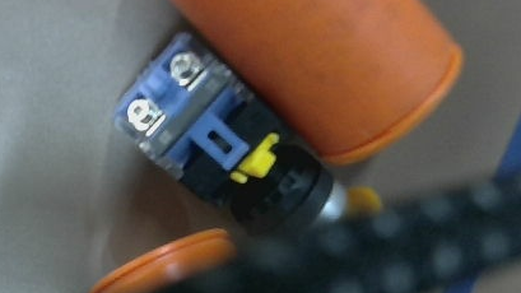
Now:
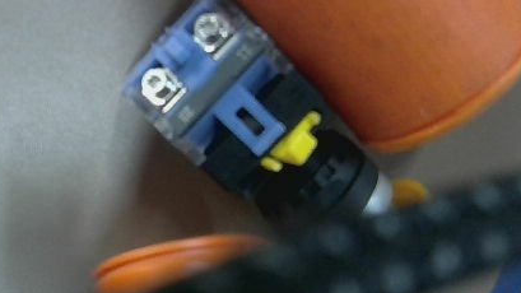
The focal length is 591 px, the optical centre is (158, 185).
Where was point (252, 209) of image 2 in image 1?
[230, 215]
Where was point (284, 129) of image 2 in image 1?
[249, 147]
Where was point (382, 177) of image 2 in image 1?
[337, 185]
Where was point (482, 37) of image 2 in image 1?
[406, 70]
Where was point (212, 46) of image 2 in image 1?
[186, 80]
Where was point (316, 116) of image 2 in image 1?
[275, 136]
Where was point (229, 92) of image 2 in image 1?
[201, 118]
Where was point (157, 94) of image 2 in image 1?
[141, 121]
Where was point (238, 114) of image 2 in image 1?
[210, 136]
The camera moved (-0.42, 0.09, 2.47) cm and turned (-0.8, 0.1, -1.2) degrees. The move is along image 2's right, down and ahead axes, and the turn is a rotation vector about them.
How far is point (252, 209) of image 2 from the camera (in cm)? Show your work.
Match in image 1: (230, 215)
Lens distortion: small
With the camera's turn undone = (230, 215) rotated by (0.8, -0.1, 1.2) degrees = (228, 208)
Shift in x = 228 - 252 = -24 px
Pixels from centre = 228 - 158 = 70 px
Depth = (focal length × move right - pixels from centre × move ahead) / shift = (591 × (-0.42) - 70 × 2.47) / (-24) = (-248.22 - 172.9) / (-24) = -421.12 / (-24) = 17.5 cm
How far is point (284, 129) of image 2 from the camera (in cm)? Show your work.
Match in image 1: (249, 147)
Lens distortion: small
With the camera's turn undone = (249, 147) rotated by (0.8, -0.1, 1.2) degrees = (249, 141)
Shift in x = 249 - 284 = -35 px
Pixels from centre = 249 - 158 = 91 px
Depth = (focal length × move right - pixels from centre × move ahead) / shift = (591 × (-0.42) - 91 × 2.47) / (-35) = (-248.22 - 224.77) / (-35) = -472.99 / (-35) = 13.5 cm
